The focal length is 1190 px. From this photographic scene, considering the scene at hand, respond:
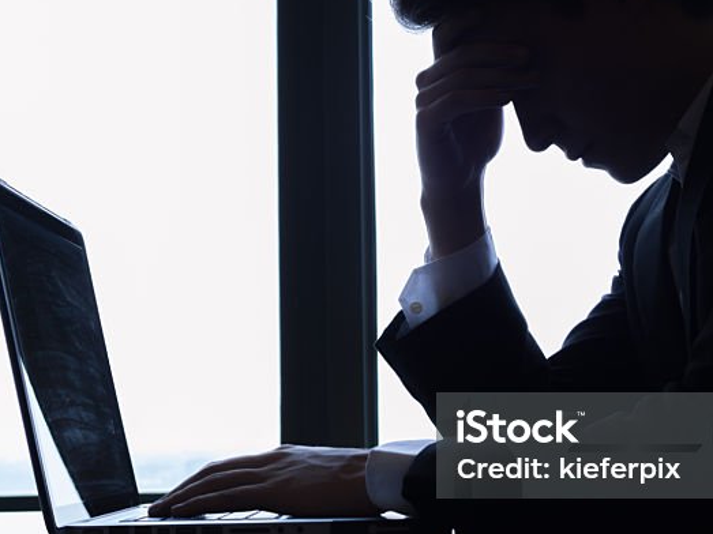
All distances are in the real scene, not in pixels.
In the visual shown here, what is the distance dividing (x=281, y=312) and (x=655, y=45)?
842mm

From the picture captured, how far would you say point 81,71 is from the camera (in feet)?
7.02

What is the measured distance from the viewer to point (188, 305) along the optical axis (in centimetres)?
206

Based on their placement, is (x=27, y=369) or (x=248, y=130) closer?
(x=27, y=369)

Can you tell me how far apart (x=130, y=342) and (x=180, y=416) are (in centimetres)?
15

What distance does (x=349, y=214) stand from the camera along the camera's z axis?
2.05m

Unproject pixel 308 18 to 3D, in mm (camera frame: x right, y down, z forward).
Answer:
(-84, -438, 2103)

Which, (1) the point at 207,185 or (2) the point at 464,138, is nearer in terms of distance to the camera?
(2) the point at 464,138

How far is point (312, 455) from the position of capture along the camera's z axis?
1.14 meters

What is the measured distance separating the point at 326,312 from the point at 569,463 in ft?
3.57

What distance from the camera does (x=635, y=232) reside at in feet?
5.52

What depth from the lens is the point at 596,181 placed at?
2.06 meters

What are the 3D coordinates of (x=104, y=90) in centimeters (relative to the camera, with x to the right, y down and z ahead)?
(-45, -32, 213)

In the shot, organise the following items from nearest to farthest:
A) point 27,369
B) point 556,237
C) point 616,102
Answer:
point 27,369 < point 616,102 < point 556,237

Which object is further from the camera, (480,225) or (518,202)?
(518,202)

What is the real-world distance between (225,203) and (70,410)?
1.01 meters

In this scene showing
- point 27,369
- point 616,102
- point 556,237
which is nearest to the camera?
point 27,369

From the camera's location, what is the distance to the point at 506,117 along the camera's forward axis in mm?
1746

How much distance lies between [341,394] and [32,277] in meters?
0.95

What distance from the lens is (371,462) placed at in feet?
3.43

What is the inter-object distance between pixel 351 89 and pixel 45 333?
1.07 metres

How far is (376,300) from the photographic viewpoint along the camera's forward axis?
81.2 inches

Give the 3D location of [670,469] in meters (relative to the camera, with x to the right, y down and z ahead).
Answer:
(0.25, 0.16, 0.96)
